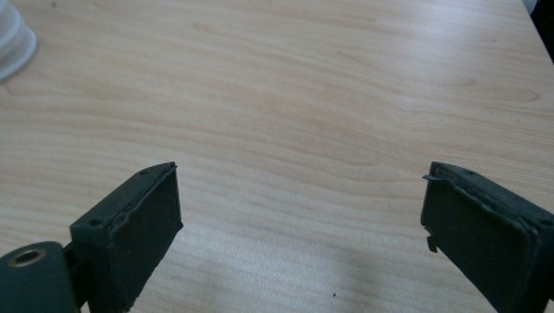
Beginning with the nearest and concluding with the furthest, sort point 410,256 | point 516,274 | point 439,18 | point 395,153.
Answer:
point 516,274 < point 410,256 < point 395,153 < point 439,18

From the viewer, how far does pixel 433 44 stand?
0.22 m

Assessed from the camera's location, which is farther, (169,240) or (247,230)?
(247,230)

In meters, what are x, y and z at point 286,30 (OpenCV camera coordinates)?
(0.009, -0.100, 0.222)

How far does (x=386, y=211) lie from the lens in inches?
5.36

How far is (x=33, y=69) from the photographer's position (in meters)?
0.18

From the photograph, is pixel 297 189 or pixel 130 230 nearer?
pixel 130 230

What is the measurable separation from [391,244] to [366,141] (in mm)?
59

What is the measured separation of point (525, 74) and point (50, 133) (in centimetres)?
31.0

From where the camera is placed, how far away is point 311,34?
220mm

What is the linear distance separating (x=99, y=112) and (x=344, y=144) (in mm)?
143

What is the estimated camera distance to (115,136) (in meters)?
0.16

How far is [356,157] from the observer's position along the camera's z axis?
6.07 inches

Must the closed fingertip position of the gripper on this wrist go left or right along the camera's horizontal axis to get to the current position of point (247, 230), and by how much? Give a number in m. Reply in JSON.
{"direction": "left", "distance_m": 0.022}

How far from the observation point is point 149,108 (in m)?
0.17

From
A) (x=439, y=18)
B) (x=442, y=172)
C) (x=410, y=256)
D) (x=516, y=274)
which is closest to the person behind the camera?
(x=516, y=274)

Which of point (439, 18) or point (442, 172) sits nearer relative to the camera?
point (442, 172)

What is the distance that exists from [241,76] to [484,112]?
15.7 cm

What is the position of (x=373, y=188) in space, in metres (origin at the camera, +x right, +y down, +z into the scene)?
(0.049, 0.016, 0.143)

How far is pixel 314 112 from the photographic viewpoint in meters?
0.17

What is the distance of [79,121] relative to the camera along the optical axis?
0.528 feet

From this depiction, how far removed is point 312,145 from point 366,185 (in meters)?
0.04

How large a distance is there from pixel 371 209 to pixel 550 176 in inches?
4.09

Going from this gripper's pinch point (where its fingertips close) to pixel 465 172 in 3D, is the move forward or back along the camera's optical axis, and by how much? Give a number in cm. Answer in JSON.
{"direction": "back", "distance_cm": 3.1}

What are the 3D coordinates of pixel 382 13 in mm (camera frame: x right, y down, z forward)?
(92, -124, 243)

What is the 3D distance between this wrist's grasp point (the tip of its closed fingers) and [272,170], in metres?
0.04

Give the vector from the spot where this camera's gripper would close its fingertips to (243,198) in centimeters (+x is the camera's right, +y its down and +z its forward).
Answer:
(-2.5, 1.2, 2.5)
